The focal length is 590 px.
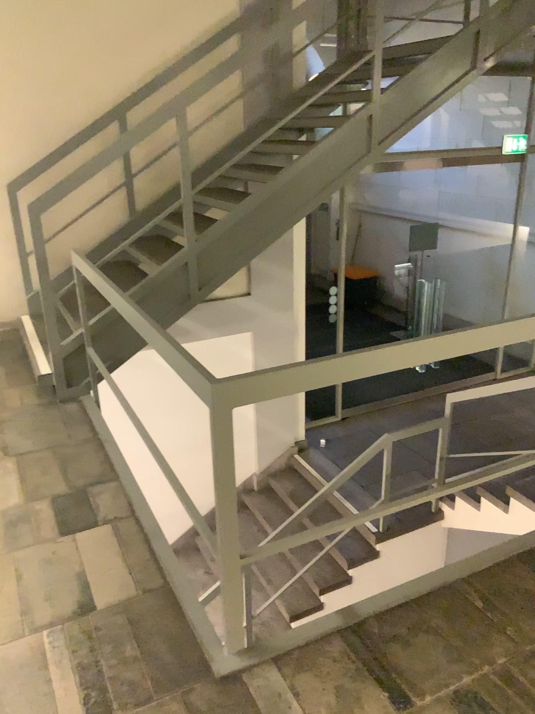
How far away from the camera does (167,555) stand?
2.17 meters

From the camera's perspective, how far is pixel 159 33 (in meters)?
4.53

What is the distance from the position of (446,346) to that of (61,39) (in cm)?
385

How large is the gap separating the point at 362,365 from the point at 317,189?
2.38 metres

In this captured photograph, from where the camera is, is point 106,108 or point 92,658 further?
point 106,108

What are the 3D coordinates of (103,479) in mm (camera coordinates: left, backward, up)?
(746, -2713, -596)

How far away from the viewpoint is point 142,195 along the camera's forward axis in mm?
4953

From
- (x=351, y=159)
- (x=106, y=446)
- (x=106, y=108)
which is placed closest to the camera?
(x=106, y=446)

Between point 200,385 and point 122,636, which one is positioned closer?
point 200,385

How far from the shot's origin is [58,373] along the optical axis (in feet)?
11.6

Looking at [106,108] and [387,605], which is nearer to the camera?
[387,605]

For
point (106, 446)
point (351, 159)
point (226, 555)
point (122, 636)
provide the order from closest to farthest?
point (226, 555) → point (122, 636) → point (106, 446) → point (351, 159)

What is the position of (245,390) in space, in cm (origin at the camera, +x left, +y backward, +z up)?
(6, -155, -11)

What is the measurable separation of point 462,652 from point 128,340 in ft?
8.33

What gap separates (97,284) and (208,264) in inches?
47.4

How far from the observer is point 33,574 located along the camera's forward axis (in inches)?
83.2

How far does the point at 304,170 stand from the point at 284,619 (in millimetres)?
2737

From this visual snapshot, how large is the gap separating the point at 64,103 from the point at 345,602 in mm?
4037

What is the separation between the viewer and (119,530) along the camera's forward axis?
7.70 feet

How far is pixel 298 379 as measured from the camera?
5.25 ft

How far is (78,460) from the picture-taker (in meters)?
2.89

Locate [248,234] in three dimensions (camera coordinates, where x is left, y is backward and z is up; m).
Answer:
(0.11, -3.71, 0.72)

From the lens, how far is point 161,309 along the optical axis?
11.8 ft
